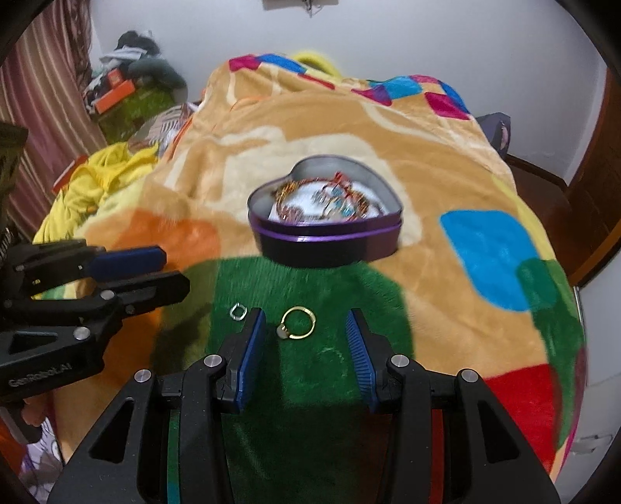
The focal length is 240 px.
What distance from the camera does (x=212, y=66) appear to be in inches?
44.29

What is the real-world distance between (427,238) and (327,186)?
0.279 feet

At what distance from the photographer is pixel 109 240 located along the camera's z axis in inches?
5.79

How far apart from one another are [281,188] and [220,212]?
58mm

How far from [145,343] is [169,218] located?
113 millimetres

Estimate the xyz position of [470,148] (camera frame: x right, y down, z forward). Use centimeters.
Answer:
(35.6, -22.9, 37.6)

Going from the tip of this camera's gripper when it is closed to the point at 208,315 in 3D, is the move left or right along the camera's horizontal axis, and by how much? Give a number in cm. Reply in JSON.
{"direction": "left", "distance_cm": 6.0}

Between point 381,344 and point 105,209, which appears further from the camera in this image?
point 105,209

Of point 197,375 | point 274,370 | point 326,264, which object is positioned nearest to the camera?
point 197,375

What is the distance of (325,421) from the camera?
0.10m

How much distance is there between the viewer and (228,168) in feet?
0.77

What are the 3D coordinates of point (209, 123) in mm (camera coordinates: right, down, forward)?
(-216, -308, 461)

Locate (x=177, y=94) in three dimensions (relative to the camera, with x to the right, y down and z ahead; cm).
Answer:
(-93.6, -122.1, 130.7)

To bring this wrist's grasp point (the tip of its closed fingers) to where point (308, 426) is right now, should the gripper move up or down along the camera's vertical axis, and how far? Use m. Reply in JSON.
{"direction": "down", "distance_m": 0.045}

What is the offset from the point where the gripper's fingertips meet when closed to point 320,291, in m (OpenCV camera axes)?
(0.009, -0.016, 0.012)

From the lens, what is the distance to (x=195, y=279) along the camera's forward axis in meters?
0.15

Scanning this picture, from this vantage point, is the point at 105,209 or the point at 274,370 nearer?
the point at 274,370

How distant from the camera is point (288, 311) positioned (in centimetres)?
13.6

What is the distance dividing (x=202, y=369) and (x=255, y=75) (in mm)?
636

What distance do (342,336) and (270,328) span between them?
41 mm

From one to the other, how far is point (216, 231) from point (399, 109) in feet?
1.91

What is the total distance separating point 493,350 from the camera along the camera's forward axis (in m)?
0.10

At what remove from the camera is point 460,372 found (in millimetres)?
66

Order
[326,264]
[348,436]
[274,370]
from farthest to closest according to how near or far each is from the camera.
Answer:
[326,264], [274,370], [348,436]

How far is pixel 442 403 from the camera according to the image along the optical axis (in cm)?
6.2

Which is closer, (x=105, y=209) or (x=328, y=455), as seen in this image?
(x=328, y=455)

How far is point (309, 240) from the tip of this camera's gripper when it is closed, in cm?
4.6
